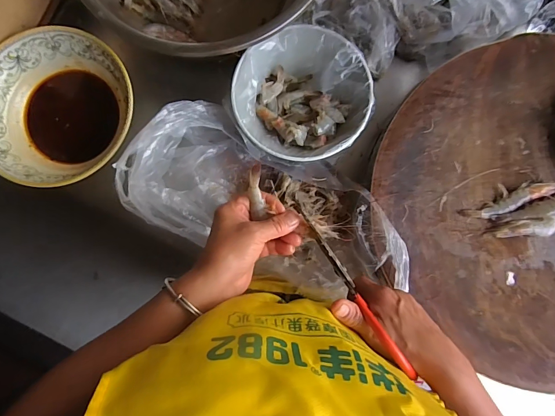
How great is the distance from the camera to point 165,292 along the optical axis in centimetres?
31.4

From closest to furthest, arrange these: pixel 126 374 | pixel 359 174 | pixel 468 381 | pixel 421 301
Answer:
pixel 126 374, pixel 468 381, pixel 421 301, pixel 359 174

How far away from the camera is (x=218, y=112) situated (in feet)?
1.60

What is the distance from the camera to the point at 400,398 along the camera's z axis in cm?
23.2

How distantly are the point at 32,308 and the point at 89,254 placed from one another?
0.965 feet

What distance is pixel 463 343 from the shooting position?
44.6 cm

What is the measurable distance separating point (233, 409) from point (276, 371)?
1.48 inches

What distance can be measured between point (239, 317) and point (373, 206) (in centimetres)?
24.9

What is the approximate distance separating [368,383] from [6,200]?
1.38 metres

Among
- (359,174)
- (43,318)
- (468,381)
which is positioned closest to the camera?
(468,381)

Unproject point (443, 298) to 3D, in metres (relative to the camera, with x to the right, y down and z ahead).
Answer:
(0.212, 0.116, 0.450)

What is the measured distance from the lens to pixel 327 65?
48.4cm

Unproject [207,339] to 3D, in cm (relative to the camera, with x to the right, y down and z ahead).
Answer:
(-5.1, 9.6, 24.9)

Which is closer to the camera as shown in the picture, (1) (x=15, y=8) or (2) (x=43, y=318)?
(1) (x=15, y=8)

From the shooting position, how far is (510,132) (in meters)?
0.47

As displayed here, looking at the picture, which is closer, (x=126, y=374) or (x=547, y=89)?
(x=126, y=374)

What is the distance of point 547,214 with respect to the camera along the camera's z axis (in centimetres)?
45.8

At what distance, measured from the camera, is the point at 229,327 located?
0.27 m

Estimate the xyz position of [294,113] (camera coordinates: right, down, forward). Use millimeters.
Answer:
(24, -135, 496)

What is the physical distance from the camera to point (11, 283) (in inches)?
48.19

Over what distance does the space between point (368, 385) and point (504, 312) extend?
0.32m

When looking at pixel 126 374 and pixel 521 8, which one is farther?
pixel 521 8

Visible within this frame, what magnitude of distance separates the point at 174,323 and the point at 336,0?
50.9 centimetres
